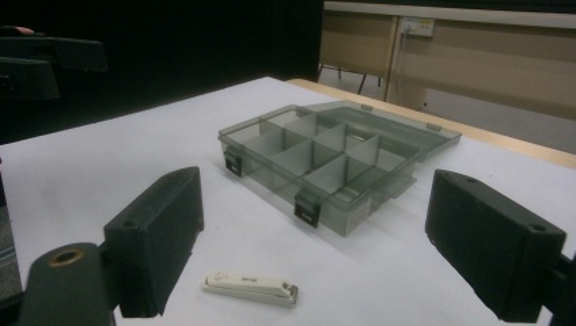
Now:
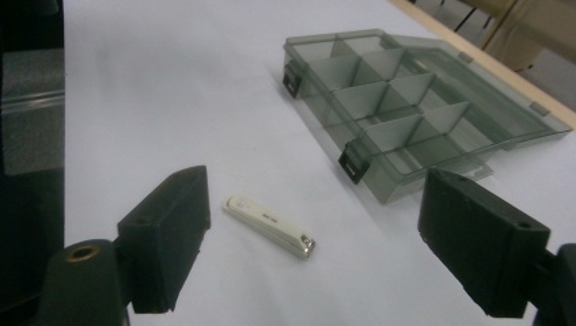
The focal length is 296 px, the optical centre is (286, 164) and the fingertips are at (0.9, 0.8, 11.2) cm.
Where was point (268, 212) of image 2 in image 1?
[246, 275]
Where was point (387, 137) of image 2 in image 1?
[328, 181]
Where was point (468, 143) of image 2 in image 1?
[391, 166]
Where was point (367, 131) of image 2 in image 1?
[308, 179]
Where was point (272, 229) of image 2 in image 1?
[254, 289]
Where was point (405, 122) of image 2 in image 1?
[336, 165]
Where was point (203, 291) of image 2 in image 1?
out of view
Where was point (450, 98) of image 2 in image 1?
[365, 138]
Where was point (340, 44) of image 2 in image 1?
[264, 123]
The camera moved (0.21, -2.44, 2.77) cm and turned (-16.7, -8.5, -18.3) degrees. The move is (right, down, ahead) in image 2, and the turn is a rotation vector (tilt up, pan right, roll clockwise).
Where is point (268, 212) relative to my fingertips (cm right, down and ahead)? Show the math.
Same point in image 1: (246, 275)
Lens distortion: small
With the camera's turn undone = (246, 275) rotated by (16.7, 8.5, 18.3) degrees = (273, 174)
Parallax in y = 174 − 212 = -38 px
Pixels from centre = 174 − 164 = 10 px
Depth = (focal length × move down − pixels from centre × move ahead) ÷ parallax = (296 × (-2.44) − 10 × 2.77) ÷ (-38) = (-722.24 − 27.7) ÷ (-38) = -749.94 ÷ (-38) = 19.7 cm
Right of the camera = (x − centre x) × depth ÷ focal length = (268 − 286) × 19.7 ÷ 296 = -1.2 cm
Down from the camera = (y − centre y) × depth ÷ focal length = (212 − 164) × 19.7 ÷ 296 = 3.2 cm
Offset = (right, down, depth) − fingertips = (-1.2, 3.2, 19.7) − (0.9, 0.8, 11.2) = (-2.1, 2.4, 8.5) cm
If I closed now, would that point be between the fingertips? no
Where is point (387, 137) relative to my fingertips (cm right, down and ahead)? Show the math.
Same point in image 1: (328, 181)
Lens distortion: small
With the camera's turn undone = (328, 181) rotated by (16.7, 8.5, 18.3) degrees = (381, 114)
Parallax in y = 114 − 137 = -23 px
Pixels from centre = 114 − 164 = -50 px
Depth = (focal length × move down − pixels from centre × move ahead) ÷ parallax = (296 × (-2.44) − (-50) × 2.77) ÷ (-23) = (-722.24 − (-138.5)) ÷ (-23) = -583.74 ÷ (-23) = 25.4 cm
Right of the camera = (x − centre x) × depth ÷ focal length = (387 − 286) × 25.4 ÷ 296 = 8.7 cm
Down from the camera = (y − centre y) × depth ÷ focal length = (137 − 164) × 25.4 ÷ 296 = -2.3 cm
Offset = (right, down, depth) − fingertips = (8.7, -2.3, 25.4) − (0.9, 0.8, 11.2) = (7.8, -3.1, 14.2) cm
If I closed now, would that point be between the fingertips? no
